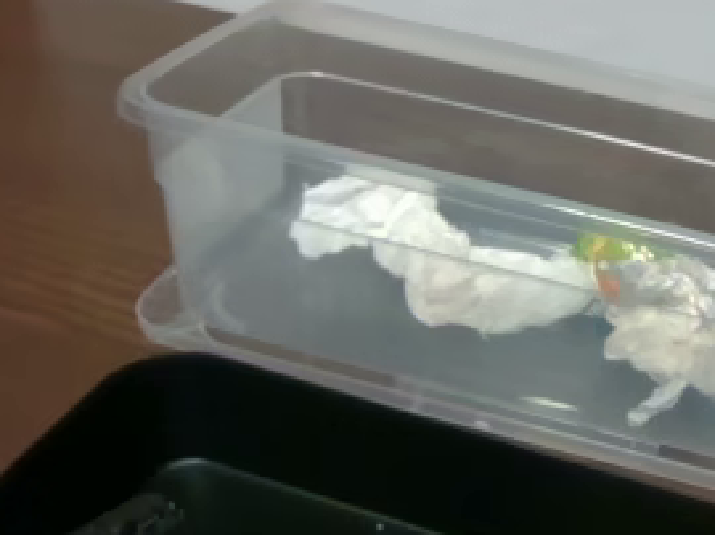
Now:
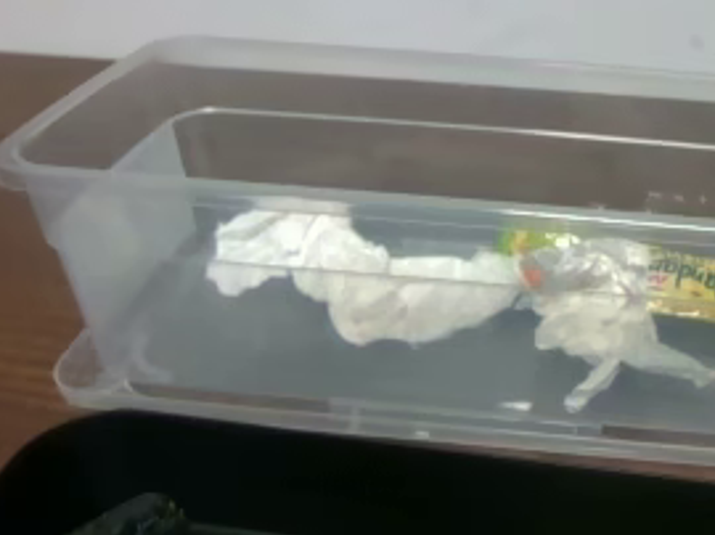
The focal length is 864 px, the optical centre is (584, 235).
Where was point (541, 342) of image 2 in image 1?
[610, 352]
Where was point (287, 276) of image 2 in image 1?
[368, 247]
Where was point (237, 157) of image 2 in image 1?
[332, 123]
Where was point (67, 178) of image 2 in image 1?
[182, 120]
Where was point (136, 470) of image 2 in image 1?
[207, 414]
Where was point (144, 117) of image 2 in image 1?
[256, 72]
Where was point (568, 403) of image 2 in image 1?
[630, 417]
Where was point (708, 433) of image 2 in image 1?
out of view
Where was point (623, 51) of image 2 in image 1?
[713, 75]
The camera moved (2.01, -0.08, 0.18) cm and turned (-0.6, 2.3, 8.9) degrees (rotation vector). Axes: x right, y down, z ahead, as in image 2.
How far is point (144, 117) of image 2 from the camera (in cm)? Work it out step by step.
Same point in image 1: (256, 72)
Lens distortion: small
Without the rotation = (256, 72) rotated by (0.6, -2.3, -8.9) degrees = (193, 116)
Parallax in x = 193 - 144 = 49 px
Pixels from centre = 193 - 584 = -391 px
Depth = (focal length * move right - pixels from centre * move ahead) / parallax = (864 * 2.01 - (-391) * 0.18) / 49 = (1736.64 - (-70.38)) / 49 = 1807.02 / 49 = 36.9 cm
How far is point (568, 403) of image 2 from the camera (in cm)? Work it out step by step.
Same point in image 1: (630, 417)
Lens distortion: small
Without the rotation = (630, 417) rotated by (0.6, -2.3, -8.9) degrees = (622, 401)
Parallax in x = 622 - 568 = 54 px
Pixels from centre = 622 - 584 = 38 px
Depth = (focal length * move right - pixels from centre * move ahead) / parallax = (864 * 2.01 - 38 * 0.18) / 54 = (1736.64 - 6.84) / 54 = 1729.8 / 54 = 32.0 cm
